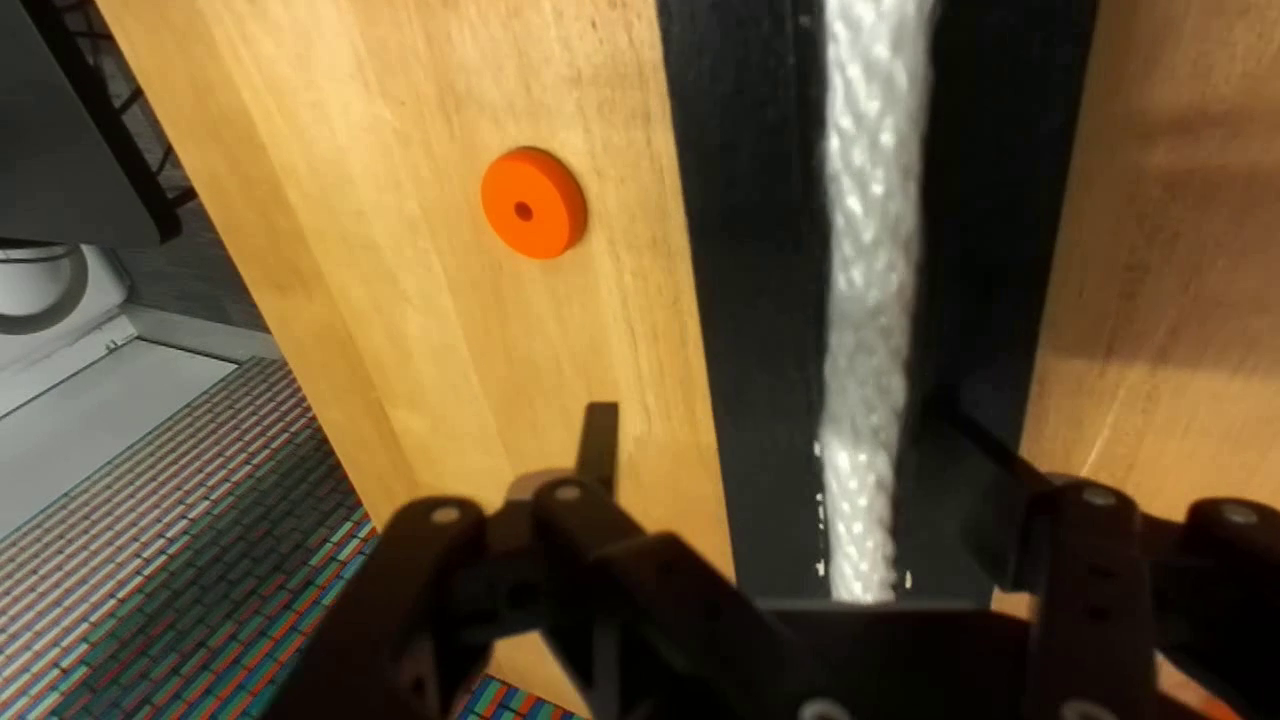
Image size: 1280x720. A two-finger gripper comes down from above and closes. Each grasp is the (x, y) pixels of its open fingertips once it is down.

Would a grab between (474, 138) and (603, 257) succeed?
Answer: Yes

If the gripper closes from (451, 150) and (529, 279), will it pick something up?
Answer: No

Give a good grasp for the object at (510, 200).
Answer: [[480, 126], [591, 268]]

